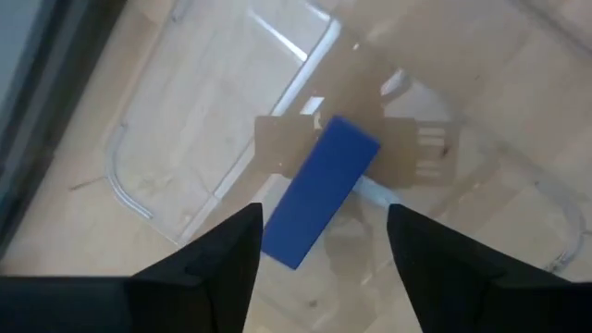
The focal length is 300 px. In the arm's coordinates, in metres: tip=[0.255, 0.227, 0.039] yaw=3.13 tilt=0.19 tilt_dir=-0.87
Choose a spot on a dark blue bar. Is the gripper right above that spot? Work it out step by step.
Dark blue bar: at (318, 189)
Spot straight below the gripper: (328, 201)
Error right in the picture ≈ -0.004 m
Error up in the picture ≈ 0.006 m
Picture right, in the arm's axes = (cos(yaw), sin(yaw)) = (cos(3.13), sin(3.13)) = (-1.000, 0.012)
Picture up, in the arm's axes = (-sin(yaw), cos(yaw)) = (-0.012, -1.000)
Move = error right × picture right + error up × picture up = -0.004 × (-1.000, 0.012) + 0.006 × (-0.012, -1.000) = (0.004, -0.006) m
New position = tip + move = (0.255, 0.227) + (0.004, -0.006) = (0.259, 0.221) m
Distance to move = √(0.004² + (-0.006)²) = 0.007 m
Lined up (within 0.02 m)? 0.007 < 0.02, so yes
